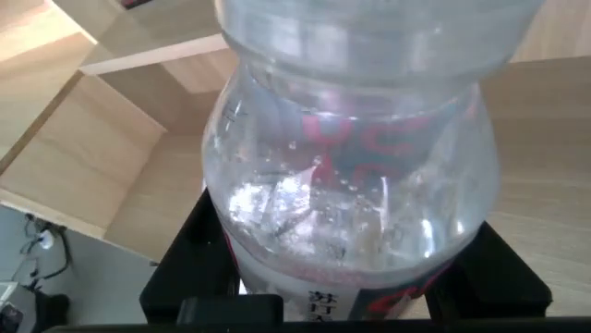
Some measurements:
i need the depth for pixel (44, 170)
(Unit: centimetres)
approximately 63.4cm
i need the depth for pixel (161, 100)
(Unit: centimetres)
approximately 82.2cm
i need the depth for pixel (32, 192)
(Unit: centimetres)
approximately 62.3cm
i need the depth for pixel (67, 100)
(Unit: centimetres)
approximately 65.4cm
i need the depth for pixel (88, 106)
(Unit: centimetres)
approximately 69.0cm
